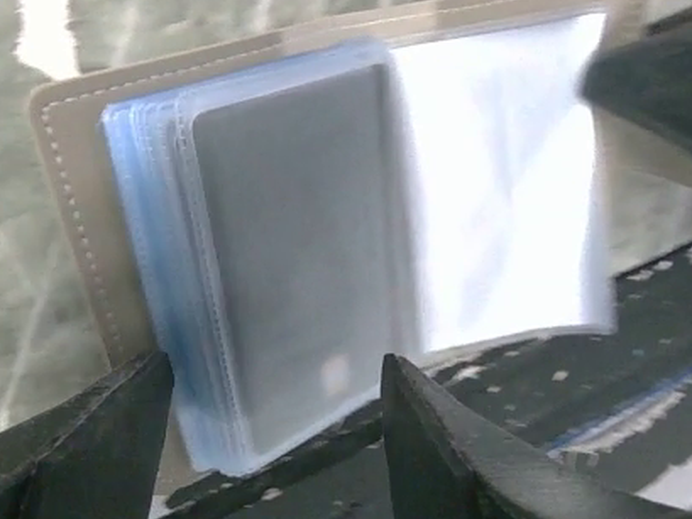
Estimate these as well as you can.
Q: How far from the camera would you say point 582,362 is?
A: around 25.6 cm
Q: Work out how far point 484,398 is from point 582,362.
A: around 4.7 cm
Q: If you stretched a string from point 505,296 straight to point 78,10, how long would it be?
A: around 14.3 cm
